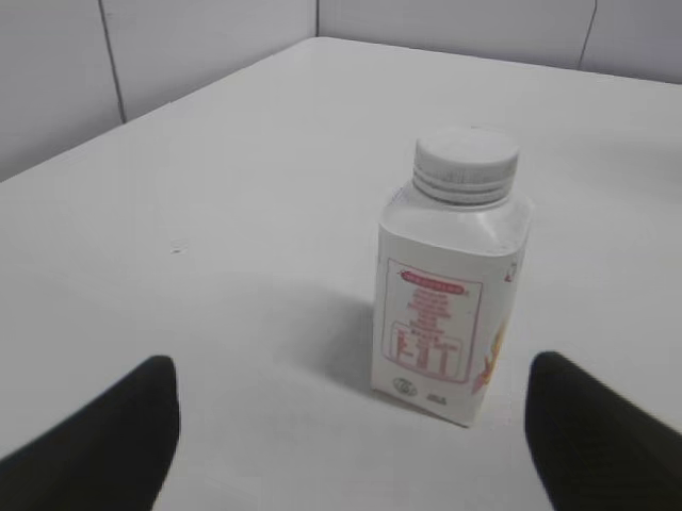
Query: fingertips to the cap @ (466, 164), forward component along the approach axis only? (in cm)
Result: The approach-axis offset between the TCP and the cap @ (466, 164) is 8.5 cm.
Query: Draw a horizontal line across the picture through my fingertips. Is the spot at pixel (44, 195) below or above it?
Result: In the picture, the spot at pixel (44, 195) is above the fingertips.
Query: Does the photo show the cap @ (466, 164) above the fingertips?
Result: Yes.
